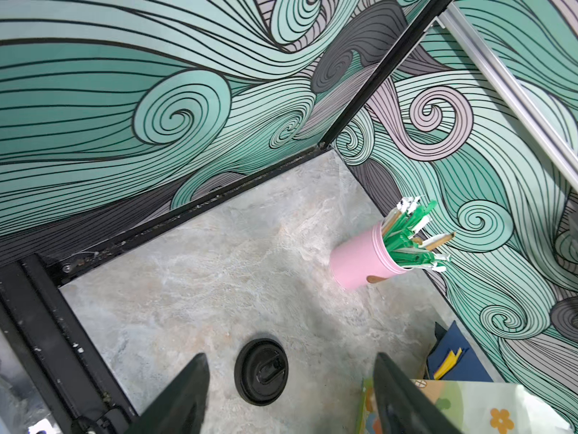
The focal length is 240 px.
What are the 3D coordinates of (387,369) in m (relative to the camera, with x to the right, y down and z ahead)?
(0.033, 0.048, 0.081)

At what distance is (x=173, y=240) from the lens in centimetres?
42.6

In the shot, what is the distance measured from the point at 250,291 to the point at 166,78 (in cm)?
33.3

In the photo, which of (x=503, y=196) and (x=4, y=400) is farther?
(x=503, y=196)

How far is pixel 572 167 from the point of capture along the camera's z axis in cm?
47.5

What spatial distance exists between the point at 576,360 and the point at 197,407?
986 mm

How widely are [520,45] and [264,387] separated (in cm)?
74.7

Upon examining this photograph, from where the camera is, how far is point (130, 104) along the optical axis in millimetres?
253

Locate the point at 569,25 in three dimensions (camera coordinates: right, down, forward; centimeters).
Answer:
(49.1, -31.2, 43.0)

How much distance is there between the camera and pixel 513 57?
48.5 centimetres

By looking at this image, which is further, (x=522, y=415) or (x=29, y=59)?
(x=522, y=415)

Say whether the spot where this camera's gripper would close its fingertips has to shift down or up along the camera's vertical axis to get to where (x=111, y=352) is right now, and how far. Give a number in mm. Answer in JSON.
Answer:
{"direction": "down", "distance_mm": 117}

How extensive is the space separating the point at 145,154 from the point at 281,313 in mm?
334

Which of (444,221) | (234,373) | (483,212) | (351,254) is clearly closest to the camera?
(234,373)

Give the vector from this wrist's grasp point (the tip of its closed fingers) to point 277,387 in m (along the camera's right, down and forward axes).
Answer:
(-0.019, 0.199, 0.286)

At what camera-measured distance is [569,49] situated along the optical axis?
17.29 inches

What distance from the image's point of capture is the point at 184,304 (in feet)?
1.282

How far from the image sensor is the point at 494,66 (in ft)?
1.624

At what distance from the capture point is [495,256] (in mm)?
646

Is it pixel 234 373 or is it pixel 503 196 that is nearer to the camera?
pixel 234 373

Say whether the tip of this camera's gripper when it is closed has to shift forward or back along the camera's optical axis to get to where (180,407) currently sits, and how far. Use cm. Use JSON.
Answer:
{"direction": "back", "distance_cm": 2.6}

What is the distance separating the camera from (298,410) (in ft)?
1.323

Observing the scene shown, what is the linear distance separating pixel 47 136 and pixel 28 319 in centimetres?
22.9

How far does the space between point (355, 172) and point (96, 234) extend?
0.694 metres

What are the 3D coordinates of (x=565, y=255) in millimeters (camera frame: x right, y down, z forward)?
(641, 83, 553)

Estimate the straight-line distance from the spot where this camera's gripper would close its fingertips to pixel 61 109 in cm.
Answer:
26.7

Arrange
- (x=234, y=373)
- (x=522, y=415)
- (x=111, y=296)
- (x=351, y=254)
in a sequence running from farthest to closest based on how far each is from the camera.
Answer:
(x=351, y=254) → (x=234, y=373) → (x=111, y=296) → (x=522, y=415)
